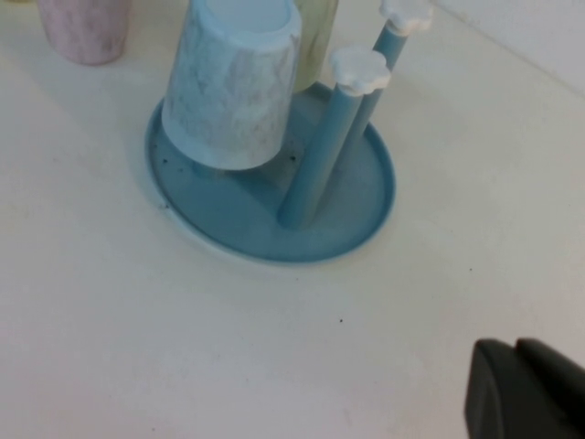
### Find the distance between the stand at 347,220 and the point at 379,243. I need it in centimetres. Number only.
2.9

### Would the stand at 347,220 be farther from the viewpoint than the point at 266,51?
yes

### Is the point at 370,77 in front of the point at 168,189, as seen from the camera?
yes

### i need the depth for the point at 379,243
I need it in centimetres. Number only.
41.0

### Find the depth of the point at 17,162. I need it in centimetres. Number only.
36.5

